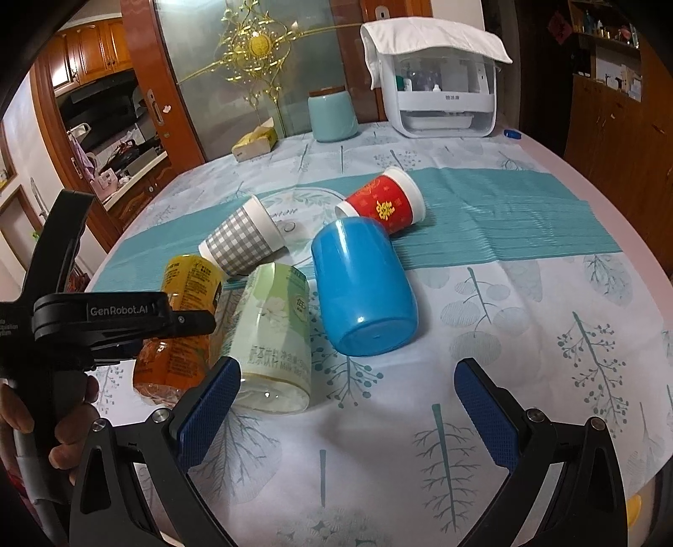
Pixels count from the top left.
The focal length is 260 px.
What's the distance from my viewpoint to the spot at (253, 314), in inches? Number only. 7.0
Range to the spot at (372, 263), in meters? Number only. 0.198
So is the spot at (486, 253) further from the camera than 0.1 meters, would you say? Yes
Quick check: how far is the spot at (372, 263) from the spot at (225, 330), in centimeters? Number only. 17.7
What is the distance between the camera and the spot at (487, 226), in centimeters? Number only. 29.7
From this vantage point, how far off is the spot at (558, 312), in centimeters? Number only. 20.0
